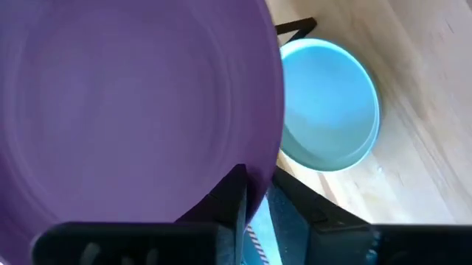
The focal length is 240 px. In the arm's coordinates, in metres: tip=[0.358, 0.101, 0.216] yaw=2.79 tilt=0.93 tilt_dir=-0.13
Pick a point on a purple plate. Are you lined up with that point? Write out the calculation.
Purple plate: pixel (141, 84)
Going straight down, the gripper lands at: (432, 82)
Offset right in the picture ≈ -0.071 m
Offset up in the picture ≈ 0.030 m
Picture right, in the arm's axes = (cos(yaw), sin(yaw)) = (cos(2.79), sin(2.79)) = (-0.939, 0.344)
Picture up, in the arm's axes = (-sin(yaw), cos(yaw)) = (-0.344, -0.939)
Move = offset right * picture right + offset up * picture up = -0.071 * (-0.939, 0.344) + 0.030 * (-0.344, -0.939) = (0.056, -0.053) m
Target = tip + move = (0.358, 0.101) + (0.056, -0.053) = (0.414, 0.048) m
Distance to move = sqrt(0.056^2 + (-0.053)^2) = 0.077 m
Lined up (within 0.02 m)? 0.077 >= 0.02, so no
